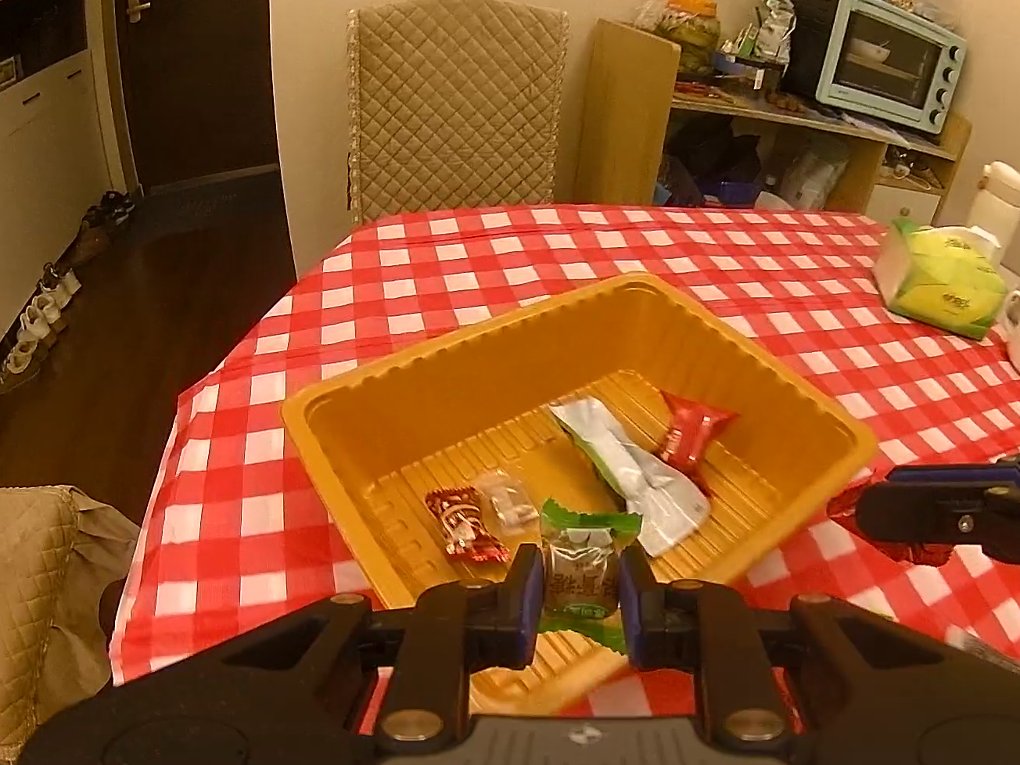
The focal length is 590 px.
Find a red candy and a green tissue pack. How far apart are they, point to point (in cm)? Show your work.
Red candy: at (694, 434), depth ≈ 34.8 cm
Green tissue pack: at (940, 281), depth ≈ 52.9 cm
Difference across the image ≈ 34.8 cm
Depth difference = 52.9 − 34.8 = 18.1 cm
Straight-line distance = √(difference across the image² + depth difference²) = √(34.8² + 18.1²) = 39.2 cm
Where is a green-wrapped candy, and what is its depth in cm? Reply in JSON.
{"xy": [580, 575], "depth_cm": 14.0}
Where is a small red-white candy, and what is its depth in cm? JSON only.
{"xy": [461, 526], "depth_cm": 30.1}
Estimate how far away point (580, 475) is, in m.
0.361
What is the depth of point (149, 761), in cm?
4.3
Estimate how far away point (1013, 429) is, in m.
0.456
